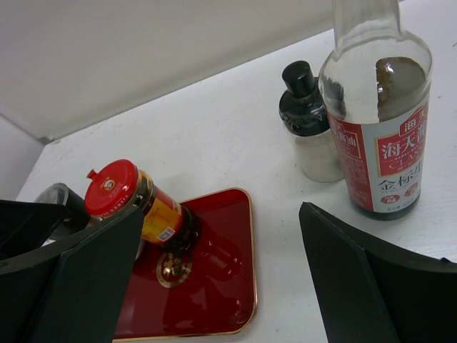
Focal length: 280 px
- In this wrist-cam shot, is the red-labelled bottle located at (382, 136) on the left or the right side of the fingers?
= right
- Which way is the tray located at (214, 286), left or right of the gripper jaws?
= left
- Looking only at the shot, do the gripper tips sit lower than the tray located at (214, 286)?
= no
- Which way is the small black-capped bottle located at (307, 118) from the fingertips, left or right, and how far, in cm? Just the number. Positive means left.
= -8
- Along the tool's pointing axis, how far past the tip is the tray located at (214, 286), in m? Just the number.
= 0.03
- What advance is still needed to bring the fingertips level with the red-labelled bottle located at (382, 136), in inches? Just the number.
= 2
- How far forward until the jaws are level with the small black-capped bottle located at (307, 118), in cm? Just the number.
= 12
